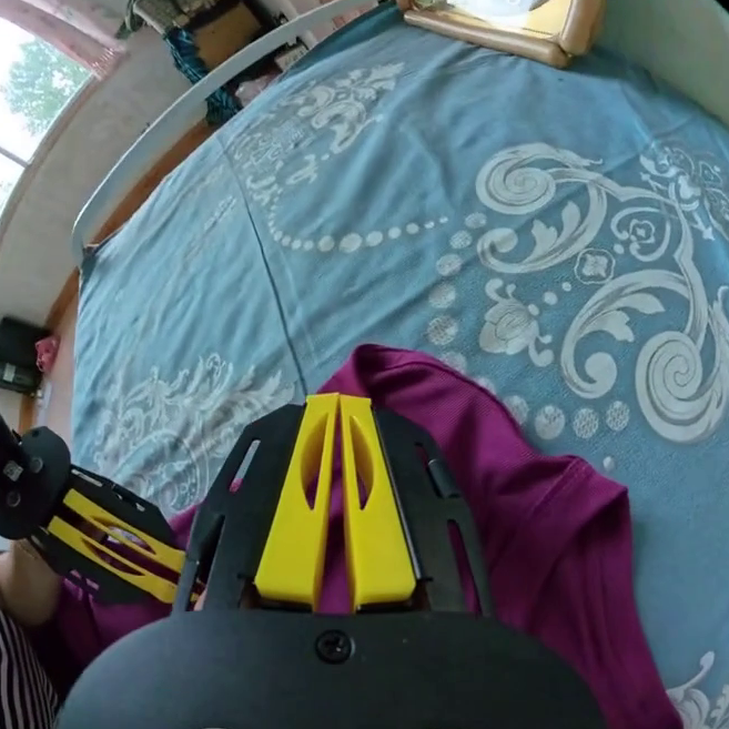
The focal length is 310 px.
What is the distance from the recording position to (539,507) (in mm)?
139

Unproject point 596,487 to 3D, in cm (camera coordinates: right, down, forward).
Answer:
(12.2, 5.8, 12.7)

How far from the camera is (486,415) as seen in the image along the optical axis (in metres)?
0.170

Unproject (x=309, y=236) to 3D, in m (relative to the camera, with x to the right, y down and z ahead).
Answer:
(-0.050, -0.122, 0.281)

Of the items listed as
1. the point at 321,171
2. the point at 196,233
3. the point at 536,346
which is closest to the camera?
the point at 536,346

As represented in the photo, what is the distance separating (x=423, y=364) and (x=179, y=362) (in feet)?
0.853

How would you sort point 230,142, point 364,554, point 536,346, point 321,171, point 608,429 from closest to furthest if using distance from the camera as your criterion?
1. point 364,554
2. point 608,429
3. point 536,346
4. point 321,171
5. point 230,142

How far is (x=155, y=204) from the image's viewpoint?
49.1 centimetres

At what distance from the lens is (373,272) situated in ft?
0.786

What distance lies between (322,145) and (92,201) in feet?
1.869

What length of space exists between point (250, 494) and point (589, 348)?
198 millimetres

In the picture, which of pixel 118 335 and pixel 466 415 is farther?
pixel 118 335

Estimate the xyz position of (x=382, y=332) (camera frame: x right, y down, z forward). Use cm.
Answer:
(1.3, -2.3, 22.1)

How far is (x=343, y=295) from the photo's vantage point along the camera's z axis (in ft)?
0.799

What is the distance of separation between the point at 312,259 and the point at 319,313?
59 millimetres

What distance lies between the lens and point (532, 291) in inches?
7.47

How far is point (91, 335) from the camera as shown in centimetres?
43.5

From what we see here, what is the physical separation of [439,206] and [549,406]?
17.4cm

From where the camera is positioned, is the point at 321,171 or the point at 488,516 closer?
the point at 488,516

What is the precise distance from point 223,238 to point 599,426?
40.7cm

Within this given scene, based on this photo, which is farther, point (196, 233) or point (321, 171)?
point (196, 233)

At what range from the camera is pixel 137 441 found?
294 millimetres

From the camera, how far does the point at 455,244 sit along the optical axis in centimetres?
22.1
